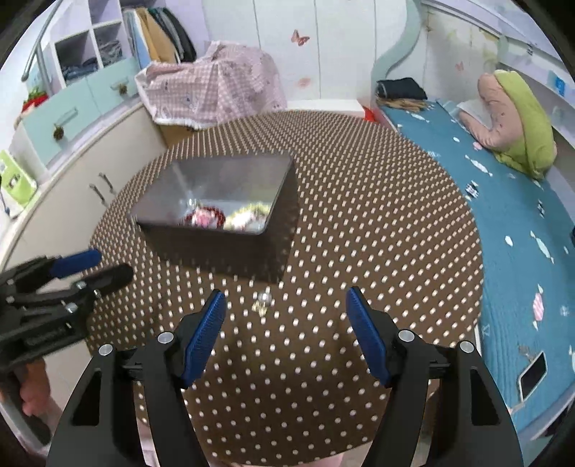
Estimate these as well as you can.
[request] The loose pearl earring located at 263,301 vs the round polka-dot table located at 377,223, which is nearer the lens?
[A] the round polka-dot table
[B] the loose pearl earring
[reply] [B]
[request] The surface at 173,334 vs the surface at 280,141, which is nearer the lens?
[A] the surface at 280,141
[B] the surface at 173,334
[reply] [B]
[request] The surface at 318,70 vs the surface at 176,69, which is nearer the lens?
[A] the surface at 318,70
[B] the surface at 176,69
[reply] [B]
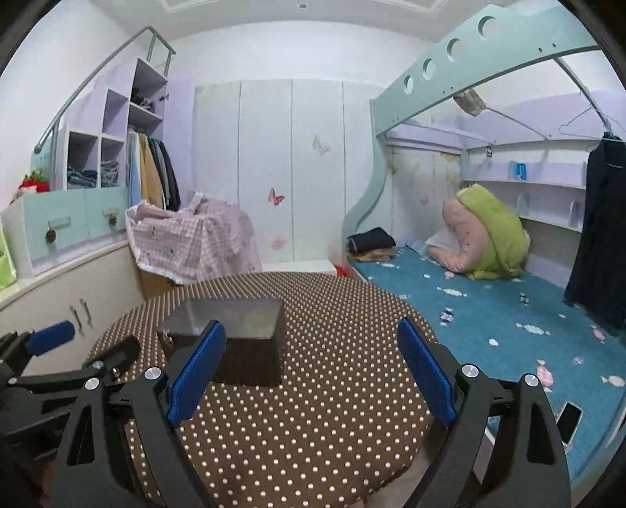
[request] The blue cover located at 489,324 vs the surface at 179,93, which is nearer the lens?
[A] the blue cover located at 489,324
[B] the surface at 179,93
[reply] [A]
[request] The surface at 208,333 vs the surface at 447,165, which is nearer the lens?
[A] the surface at 447,165
[B] the surface at 208,333
[reply] [B]
[request] The surface at 382,451 vs the surface at 280,321, which is nearer the lens?
[A] the surface at 382,451
[B] the surface at 280,321
[reply] [A]
